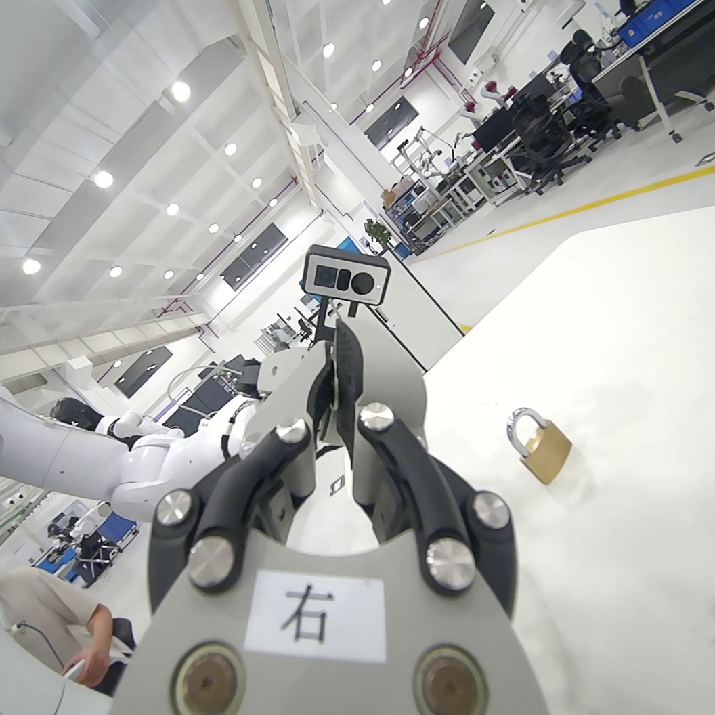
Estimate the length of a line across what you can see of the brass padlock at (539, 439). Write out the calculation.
Physical size ≈ 4.1 cm
Endpoints: (520, 459), (554, 424)
Size in the image = √((554 − 520)² + (459 − 424)²) = 49 px
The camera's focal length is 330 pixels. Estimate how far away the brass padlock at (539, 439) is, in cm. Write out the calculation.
Distance from the camera = focal length × physical size ÷ size in the image = 330 × 4.1 ÷ 49 = 27.6 cm
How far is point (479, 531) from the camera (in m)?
0.065
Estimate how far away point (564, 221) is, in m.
2.634
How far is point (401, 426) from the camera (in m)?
0.083
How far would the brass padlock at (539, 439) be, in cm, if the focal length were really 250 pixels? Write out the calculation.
Distance from the camera = focal length × physical size ÷ size in the image = 250 × 4.1 ÷ 49 = 20.9 cm
